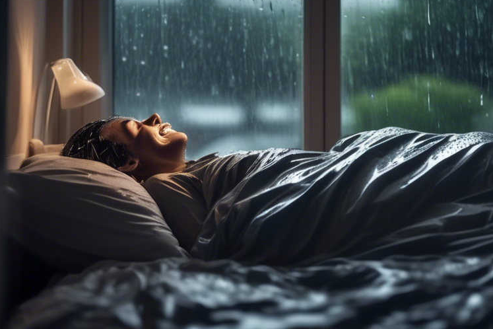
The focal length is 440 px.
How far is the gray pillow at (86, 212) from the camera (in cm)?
80.7
